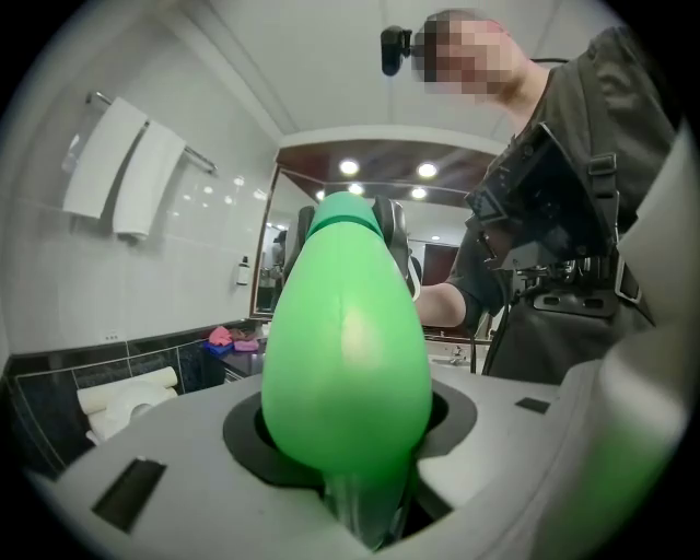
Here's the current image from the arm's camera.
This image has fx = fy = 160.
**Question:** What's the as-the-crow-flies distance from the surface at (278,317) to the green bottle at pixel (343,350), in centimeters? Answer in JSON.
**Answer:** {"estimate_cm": 3.3}

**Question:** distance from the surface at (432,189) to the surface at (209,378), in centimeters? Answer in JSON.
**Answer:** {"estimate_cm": 180.9}

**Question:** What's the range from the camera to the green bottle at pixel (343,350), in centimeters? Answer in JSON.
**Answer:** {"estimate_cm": 5.3}

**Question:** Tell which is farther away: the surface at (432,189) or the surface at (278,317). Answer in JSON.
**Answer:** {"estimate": "surface at (432,189)"}

